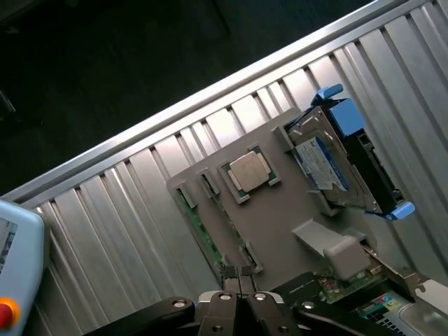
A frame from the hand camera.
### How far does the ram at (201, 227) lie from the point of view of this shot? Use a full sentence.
From the viewpoint of this photo, the ram at (201, 227) is 356 mm away.

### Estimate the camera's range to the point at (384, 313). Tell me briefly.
The point at (384, 313) is at a depth of 320 mm.

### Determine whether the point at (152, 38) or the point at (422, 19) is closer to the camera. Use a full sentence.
Checking the point at (152, 38) against the point at (422, 19), the one with less depth is the point at (422, 19).

